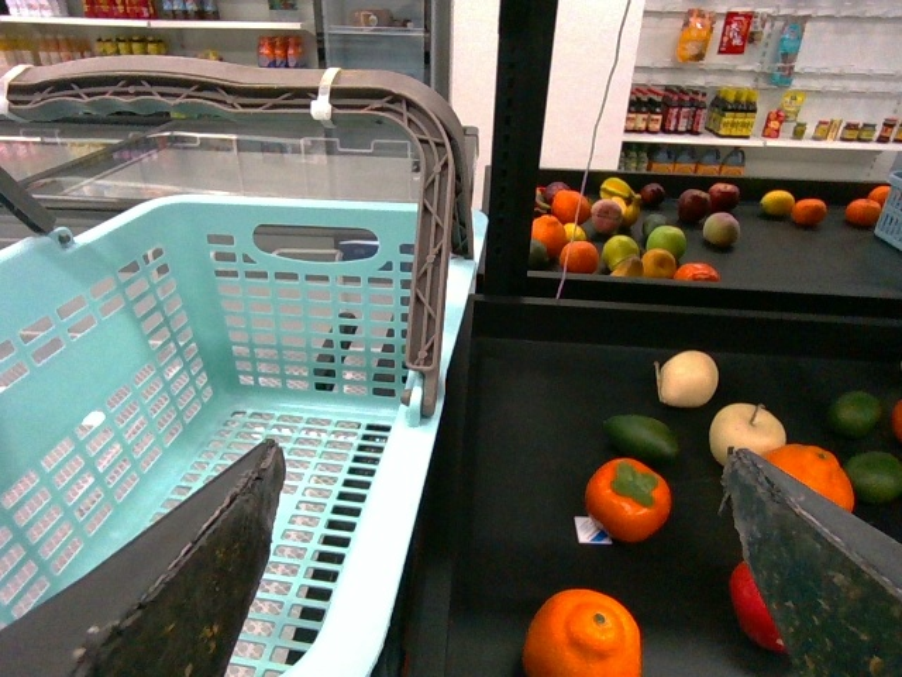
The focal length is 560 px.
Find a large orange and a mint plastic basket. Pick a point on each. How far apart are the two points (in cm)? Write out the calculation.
Large orange: pixel (584, 633), depth ~ 42.5 cm
Mint plastic basket: pixel (167, 344), depth ~ 46.2 cm
Gap in the image plane ~ 40.2 cm
Depth gap = 46.2 - 42.5 = 3.7 cm
Straight-line distance = sqrt(gap in the image plane**2 + depth gap**2) = sqrt(40.2**2 + 3.7**2) = 40.4 cm
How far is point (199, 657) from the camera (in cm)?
7.5
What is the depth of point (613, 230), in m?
1.362
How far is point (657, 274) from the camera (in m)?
1.116
